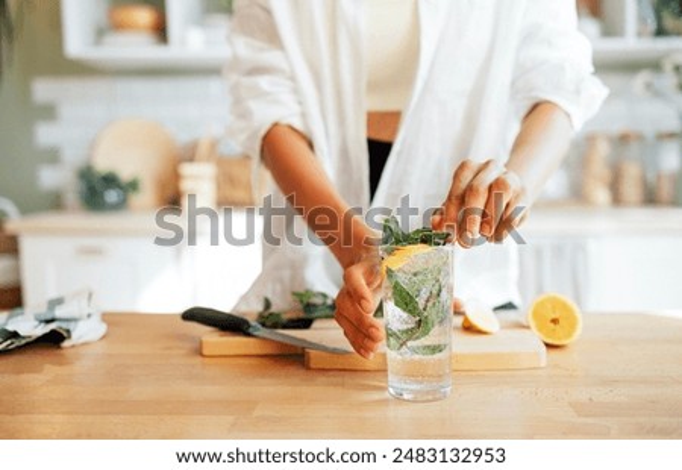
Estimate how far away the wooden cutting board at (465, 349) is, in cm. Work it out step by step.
Opposite edges: (198, 342), (546, 349)
Physical size ~ 35.6 cm
Size in pixels = sqrt((546 - 198)**2 + (349 - 342)**2) = 348 px
Focal length ~ 740 px
Depth = focal length * physical size / size in pixels = 740 * 35.6 / 348 = 75.7 cm
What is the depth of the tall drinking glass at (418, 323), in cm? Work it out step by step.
Opposite edges: (418, 244), (418, 401)
Physical size ~ 13.5 cm
Size in pixels = 401 - 244 = 157 px
Depth = focal length * physical size / size in pixels = 740 * 13.5 / 157 = 63.6 cm
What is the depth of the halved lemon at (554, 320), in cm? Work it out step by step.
Opposite edges: (527, 320), (582, 320)
Physical size ~ 6.2 cm
Size in pixels = 582 - 527 = 55 px
Depth = focal length * physical size / size in pixels = 740 * 6.2 / 55 = 83.4 cm
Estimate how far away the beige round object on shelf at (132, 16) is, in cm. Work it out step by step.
Opposite edges: (108, 16), (163, 19)
Physical size ~ 17.5 cm
Size in pixels = sqrt((163 - 108)**2 + (19 - 16)**2) = 55 px
Depth = focal length * physical size / size in pixels = 740 * 17.5 / 55 = 235.5 cm
